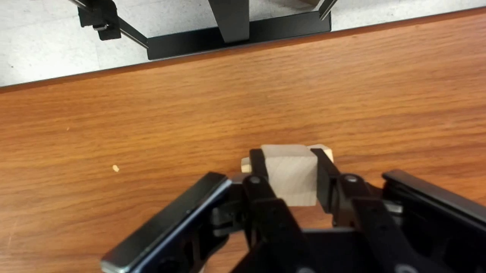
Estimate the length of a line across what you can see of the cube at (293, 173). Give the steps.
Physical span ≈ 3.8 cm
Edge pixels: (293, 144), (293, 206)
Span in the image = 206 - 144 = 62 px
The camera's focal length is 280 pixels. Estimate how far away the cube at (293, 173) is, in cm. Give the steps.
Distance = focal length * physical span / span in the image = 280 * 3.8 / 62 = 17.2 cm
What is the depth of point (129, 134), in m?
0.218
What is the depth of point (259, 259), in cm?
8.4
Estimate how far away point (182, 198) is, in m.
0.111
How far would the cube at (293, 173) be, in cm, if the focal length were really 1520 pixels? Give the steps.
Distance = focal length * physical span / span in the image = 1520 * 3.8 / 62 = 93.2 cm
